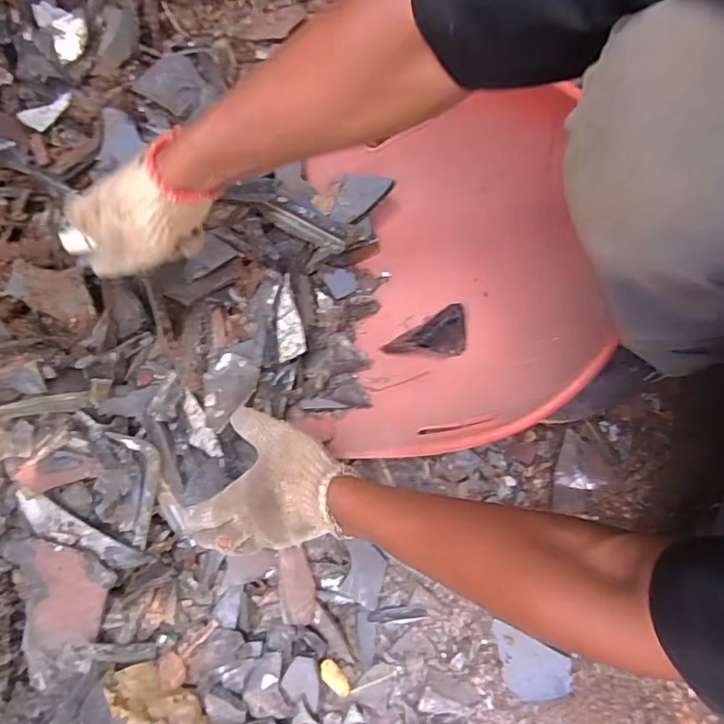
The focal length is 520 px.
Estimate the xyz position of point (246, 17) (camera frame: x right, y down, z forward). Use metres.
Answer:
(-0.139, -0.415, 0.639)

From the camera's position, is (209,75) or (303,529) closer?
(303,529)

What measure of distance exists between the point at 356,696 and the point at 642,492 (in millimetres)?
383

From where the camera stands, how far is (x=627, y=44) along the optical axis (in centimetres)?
23.5

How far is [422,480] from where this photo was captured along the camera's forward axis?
1.943 feet

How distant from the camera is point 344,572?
0.593m

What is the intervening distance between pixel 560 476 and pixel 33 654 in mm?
574

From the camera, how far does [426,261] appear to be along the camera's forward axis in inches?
25.48

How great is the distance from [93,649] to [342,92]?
0.557 metres

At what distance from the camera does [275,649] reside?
1.828 feet

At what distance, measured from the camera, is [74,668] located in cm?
52.2

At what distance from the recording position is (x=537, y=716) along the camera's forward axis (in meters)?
0.561

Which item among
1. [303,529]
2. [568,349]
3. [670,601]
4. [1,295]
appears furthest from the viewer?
[1,295]

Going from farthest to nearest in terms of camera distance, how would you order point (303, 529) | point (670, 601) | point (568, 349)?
point (568, 349) > point (303, 529) > point (670, 601)

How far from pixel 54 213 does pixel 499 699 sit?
738mm

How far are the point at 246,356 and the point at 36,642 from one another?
1.149ft

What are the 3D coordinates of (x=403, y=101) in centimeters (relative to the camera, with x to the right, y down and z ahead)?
(2.7, -16.9, 34.2)

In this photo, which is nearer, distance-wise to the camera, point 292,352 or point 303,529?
point 303,529

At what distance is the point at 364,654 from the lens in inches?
22.80

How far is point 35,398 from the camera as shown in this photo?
555mm

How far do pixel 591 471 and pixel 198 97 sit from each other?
2.084ft

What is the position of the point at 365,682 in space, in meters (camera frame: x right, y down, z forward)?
(0.004, 0.349, 0.566)

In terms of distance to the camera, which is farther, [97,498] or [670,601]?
[97,498]
